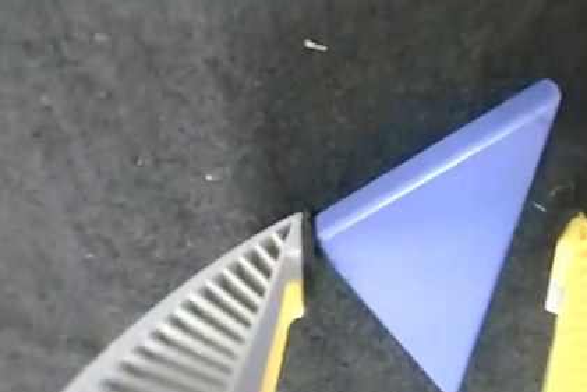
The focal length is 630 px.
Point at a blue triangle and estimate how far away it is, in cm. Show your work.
Pixel: (441, 272)
Edges: (358, 189), (509, 242)
Size in pixels = √((509 − 358)² + (242 − 189)²) = 160 px
Physical size ≈ 2.8 cm
Distance from the camera = focal length × physical size / size in pixels = 630 × 2.8 / 160 = 11.0 cm
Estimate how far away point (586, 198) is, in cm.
11.4
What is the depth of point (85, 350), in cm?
12.7
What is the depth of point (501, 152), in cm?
10.3
